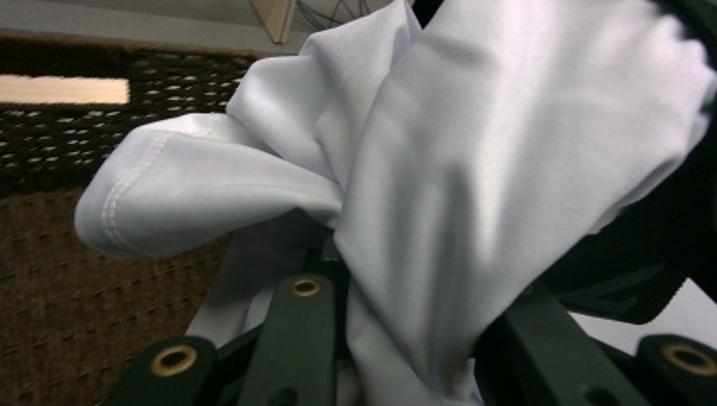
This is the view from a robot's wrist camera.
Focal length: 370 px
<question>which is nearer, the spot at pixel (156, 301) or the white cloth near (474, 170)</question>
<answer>white cloth near (474, 170)</answer>
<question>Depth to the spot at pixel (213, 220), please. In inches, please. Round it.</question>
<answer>3</answer>
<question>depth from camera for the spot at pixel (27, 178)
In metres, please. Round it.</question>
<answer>0.27</answer>
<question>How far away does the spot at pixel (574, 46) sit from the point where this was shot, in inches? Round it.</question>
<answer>3</answer>
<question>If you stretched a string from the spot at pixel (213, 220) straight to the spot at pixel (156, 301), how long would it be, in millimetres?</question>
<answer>212</answer>
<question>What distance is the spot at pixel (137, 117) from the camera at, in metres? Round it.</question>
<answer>0.28</answer>
